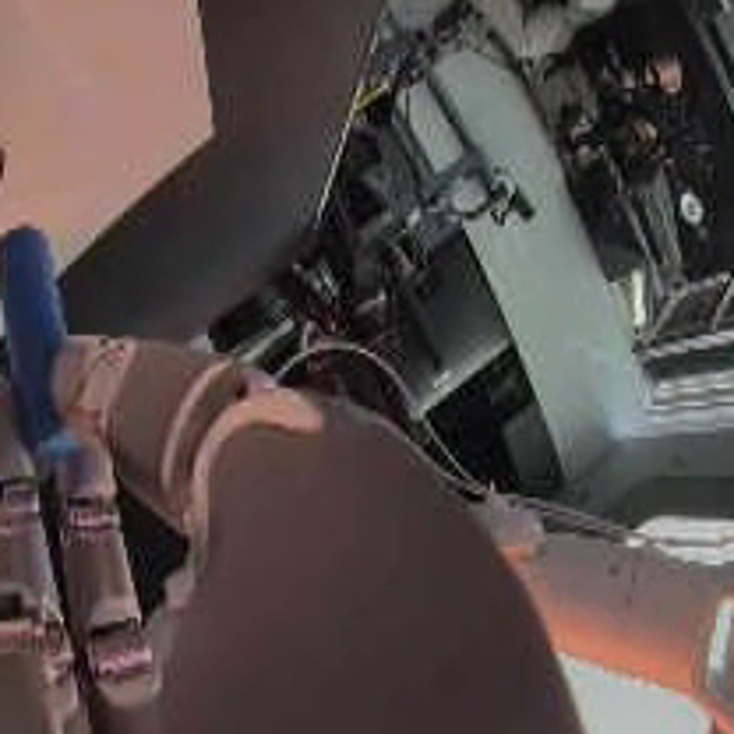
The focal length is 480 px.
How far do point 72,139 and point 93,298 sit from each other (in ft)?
0.453

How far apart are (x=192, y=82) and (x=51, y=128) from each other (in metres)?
0.063

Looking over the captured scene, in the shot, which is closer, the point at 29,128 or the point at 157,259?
the point at 29,128

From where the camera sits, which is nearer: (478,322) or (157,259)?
(157,259)

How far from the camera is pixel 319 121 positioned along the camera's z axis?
31.6cm

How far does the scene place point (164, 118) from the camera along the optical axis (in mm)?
177

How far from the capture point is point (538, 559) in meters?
0.427

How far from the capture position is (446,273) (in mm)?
1514

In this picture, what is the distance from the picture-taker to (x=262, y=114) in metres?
0.247

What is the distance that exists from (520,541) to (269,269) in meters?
0.370

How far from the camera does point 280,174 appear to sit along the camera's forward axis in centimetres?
34.5

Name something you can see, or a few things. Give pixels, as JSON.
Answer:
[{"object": "slim blue peg", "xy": [26, 333]}]

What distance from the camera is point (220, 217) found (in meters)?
0.320

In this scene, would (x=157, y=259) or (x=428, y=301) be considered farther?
(x=428, y=301)

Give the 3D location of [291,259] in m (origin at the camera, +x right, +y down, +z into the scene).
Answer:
(-0.092, -0.112, 0.619)

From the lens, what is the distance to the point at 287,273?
0.634 metres

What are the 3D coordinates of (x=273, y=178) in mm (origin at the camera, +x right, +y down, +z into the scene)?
(-60, -110, 340)

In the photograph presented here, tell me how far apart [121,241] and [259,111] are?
9.0cm
